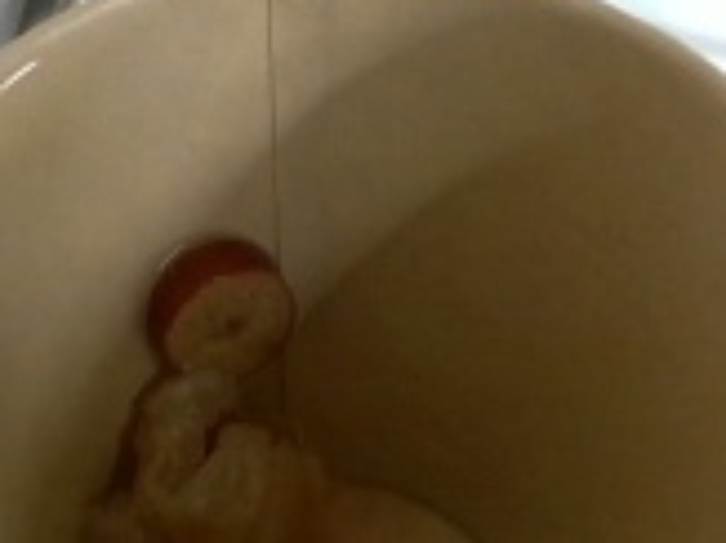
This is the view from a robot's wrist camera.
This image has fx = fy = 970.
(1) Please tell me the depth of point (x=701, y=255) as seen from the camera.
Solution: Around 4 inches
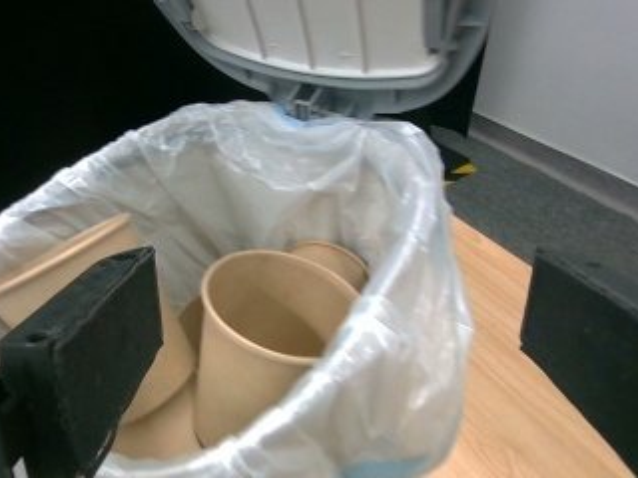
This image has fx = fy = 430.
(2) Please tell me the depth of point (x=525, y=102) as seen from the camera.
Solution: Around 61 inches
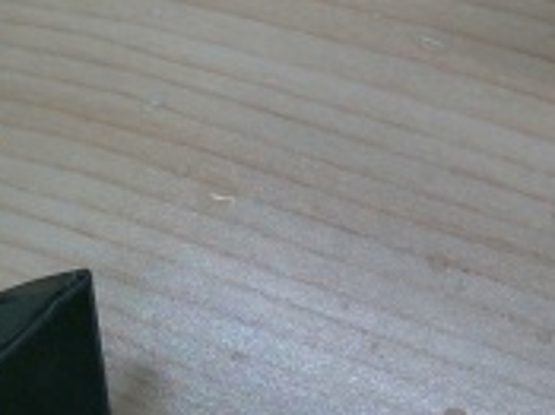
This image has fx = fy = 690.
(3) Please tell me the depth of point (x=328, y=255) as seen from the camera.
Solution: Around 4 inches
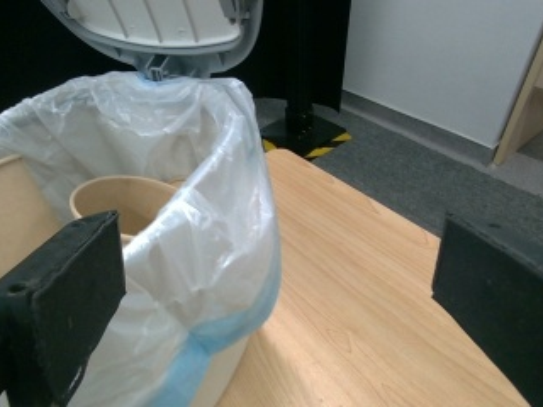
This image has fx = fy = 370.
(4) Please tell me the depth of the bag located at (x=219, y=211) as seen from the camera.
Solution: Around 8 inches
